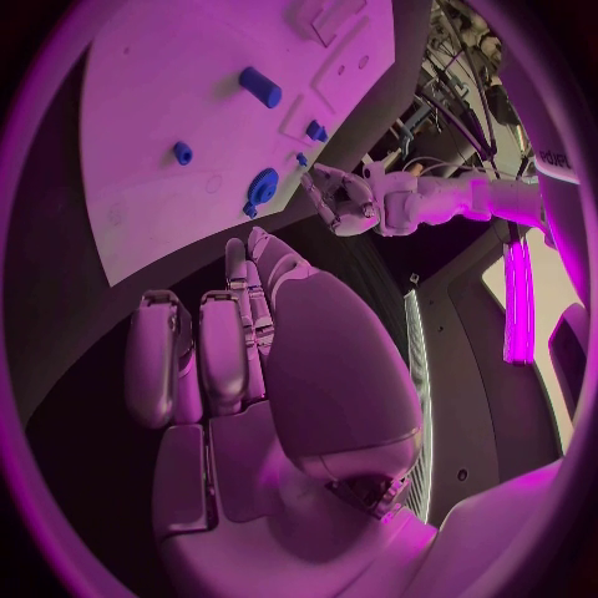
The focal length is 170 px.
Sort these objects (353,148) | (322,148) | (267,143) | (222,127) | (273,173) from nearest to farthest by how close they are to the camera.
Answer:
(222,127), (267,143), (273,173), (322,148), (353,148)

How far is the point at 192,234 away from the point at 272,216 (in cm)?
24.9

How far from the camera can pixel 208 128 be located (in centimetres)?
11.6

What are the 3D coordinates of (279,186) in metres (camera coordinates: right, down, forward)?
(-0.030, -0.184, 0.316)

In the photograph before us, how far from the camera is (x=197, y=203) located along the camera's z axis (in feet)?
0.59

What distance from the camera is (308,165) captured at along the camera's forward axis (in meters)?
0.33

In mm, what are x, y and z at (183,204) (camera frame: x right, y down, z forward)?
(-132, -89, 163)

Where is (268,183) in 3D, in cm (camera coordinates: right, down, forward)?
(-4.3, -15.2, 25.3)

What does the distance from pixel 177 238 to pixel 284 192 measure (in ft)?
0.82

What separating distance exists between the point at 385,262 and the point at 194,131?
3132mm

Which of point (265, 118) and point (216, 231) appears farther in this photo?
point (216, 231)

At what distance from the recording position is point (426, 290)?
7.869 feet

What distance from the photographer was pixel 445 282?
2.06m

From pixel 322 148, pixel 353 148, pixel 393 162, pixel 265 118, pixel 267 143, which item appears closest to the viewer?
pixel 265 118

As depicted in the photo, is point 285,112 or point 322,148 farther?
point 322,148

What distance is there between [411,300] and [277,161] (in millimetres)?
3277

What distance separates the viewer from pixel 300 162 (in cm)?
25.6

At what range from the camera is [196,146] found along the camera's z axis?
0.12 metres

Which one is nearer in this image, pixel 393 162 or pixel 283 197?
pixel 283 197

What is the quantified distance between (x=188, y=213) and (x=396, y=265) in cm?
321.2

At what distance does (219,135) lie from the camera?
13.1 cm

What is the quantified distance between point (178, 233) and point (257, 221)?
209 mm

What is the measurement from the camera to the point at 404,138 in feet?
3.00
